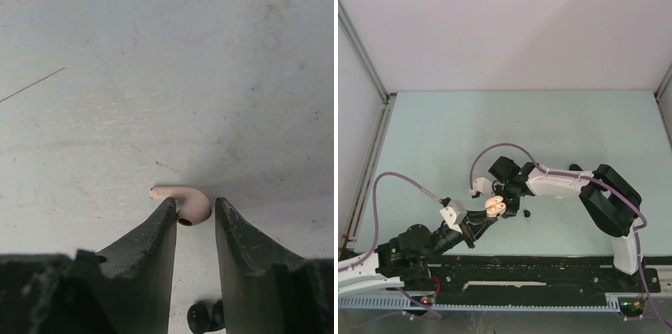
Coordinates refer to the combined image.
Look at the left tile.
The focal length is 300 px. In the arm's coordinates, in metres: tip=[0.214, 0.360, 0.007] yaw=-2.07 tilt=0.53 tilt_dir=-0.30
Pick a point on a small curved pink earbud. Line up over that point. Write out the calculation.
Small curved pink earbud: pixel (191, 203)
Spot straight below the gripper: (194, 203)
Gap right in the image ≈ -0.001 m
Gap up in the image ≈ 0.000 m
Image right, in the arm's axes = (cos(yaw), sin(yaw)) = (cos(-2.07), sin(-2.07)) = (-0.479, -0.878)
Image up, in the arm's axes = (-sin(yaw), cos(yaw)) = (0.878, -0.479)
Move = gap right × image right + gap up × image up = -0.001 × (-0.479, -0.878) + 0.000 × (0.878, -0.479) = (0.000, 0.001) m
New position = tip + move = (0.214, 0.360) + (0.000, 0.001) = (0.214, 0.361) m
Distance to move = √(0.000² + 0.001²) = 0.001 m
Lined up already (within 0.02 m)? 0.001 < 0.02, so yes
